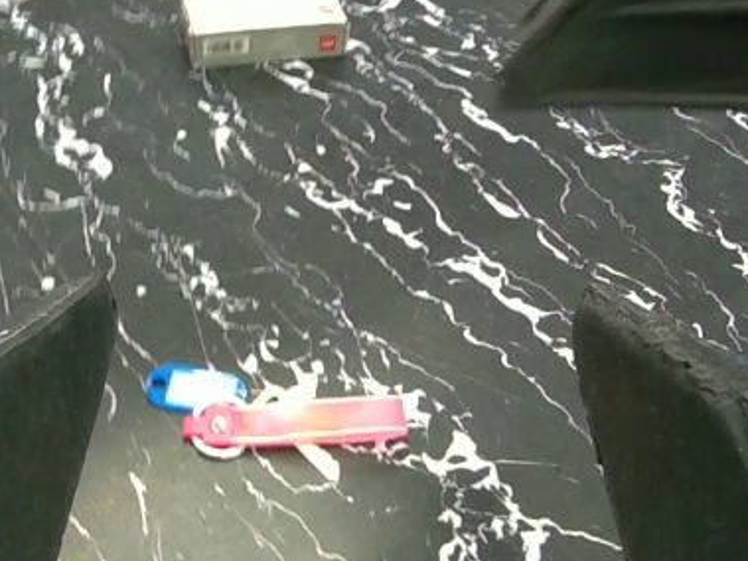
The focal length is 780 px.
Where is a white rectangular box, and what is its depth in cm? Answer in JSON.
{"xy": [251, 22], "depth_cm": 54.2}
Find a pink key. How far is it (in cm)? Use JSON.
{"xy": [338, 421], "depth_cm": 35.9}
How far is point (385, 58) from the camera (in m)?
0.587
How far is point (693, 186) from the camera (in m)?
0.532
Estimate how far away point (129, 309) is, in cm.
40.5
